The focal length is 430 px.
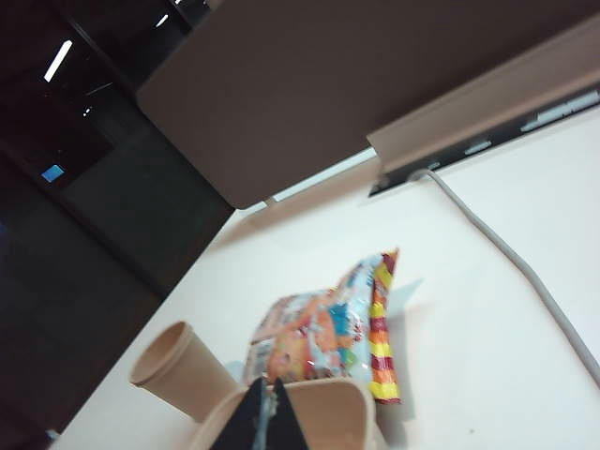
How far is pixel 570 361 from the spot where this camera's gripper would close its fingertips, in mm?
249

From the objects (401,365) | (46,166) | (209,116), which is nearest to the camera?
(401,365)

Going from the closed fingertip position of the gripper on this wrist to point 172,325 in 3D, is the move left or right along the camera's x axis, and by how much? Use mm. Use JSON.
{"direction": "left", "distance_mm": 137}

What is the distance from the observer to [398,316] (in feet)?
1.312

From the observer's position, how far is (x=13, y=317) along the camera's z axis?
8.486 ft

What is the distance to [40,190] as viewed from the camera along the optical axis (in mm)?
2858

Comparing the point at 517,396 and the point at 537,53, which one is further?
the point at 537,53

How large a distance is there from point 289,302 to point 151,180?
325.6 cm

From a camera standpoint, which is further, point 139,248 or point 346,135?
point 139,248

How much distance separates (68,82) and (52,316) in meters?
1.664

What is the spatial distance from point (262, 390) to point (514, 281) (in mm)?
308

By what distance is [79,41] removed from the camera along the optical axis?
3.171 meters

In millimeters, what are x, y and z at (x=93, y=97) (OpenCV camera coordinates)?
(-1595, -945, 3224)

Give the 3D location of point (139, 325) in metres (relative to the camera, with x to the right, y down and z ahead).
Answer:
(-1.210, 0.744, 3.118)

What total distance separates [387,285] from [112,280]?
307.1 centimetres

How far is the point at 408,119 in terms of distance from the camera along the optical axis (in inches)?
24.85

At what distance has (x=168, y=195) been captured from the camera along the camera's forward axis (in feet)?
11.445

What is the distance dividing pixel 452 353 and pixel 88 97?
138.19 inches

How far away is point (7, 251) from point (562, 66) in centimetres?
306.7

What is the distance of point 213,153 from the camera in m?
0.883

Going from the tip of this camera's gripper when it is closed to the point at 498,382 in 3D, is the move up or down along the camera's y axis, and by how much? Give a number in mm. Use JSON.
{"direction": "down", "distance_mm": 69}

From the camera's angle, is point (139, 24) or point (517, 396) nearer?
point (517, 396)

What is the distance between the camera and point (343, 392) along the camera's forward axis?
1.021 ft

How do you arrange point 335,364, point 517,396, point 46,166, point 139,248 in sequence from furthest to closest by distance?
1. point 139,248
2. point 46,166
3. point 335,364
4. point 517,396

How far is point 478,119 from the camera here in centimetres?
58.8

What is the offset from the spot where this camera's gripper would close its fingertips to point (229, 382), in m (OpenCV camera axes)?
(-0.074, 0.136, 0.368)

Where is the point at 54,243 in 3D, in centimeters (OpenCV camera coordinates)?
(-167.2, 13.1, 286.0)
